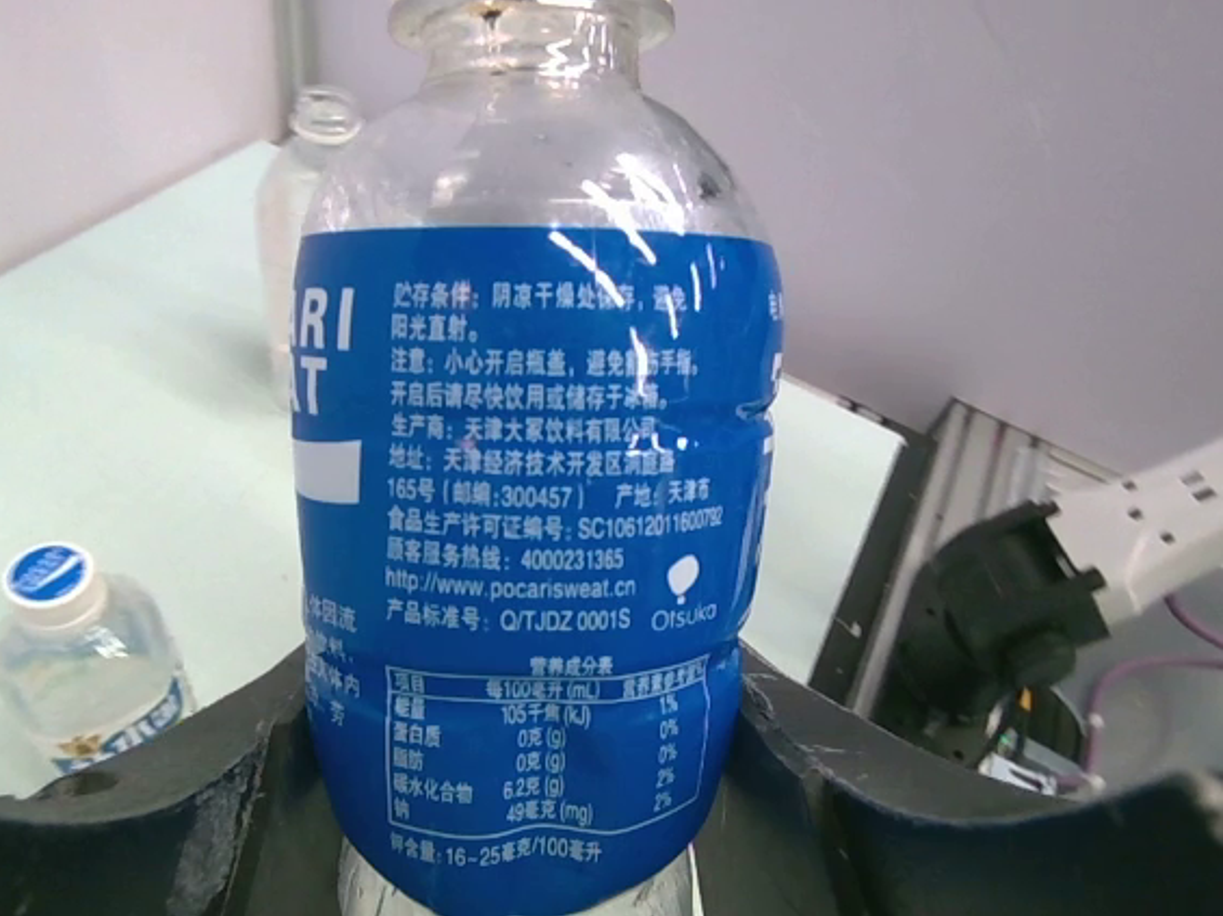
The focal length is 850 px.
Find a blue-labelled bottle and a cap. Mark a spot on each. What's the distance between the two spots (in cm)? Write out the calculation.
Blue-labelled bottle: at (537, 289), depth: about 7.7 cm
Cap: at (57, 587), depth: about 30.0 cm
Offset in the image plane: about 17.7 cm
Depth offset = 30.0 - 7.7 = 22.3 cm
Total distance = sqrt(offset in the image plane^2 + depth offset^2) = sqrt(17.7^2 + 22.3^2) = 28.5 cm
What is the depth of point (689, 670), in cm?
9.3
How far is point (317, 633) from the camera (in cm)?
9.4
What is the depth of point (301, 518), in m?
0.094
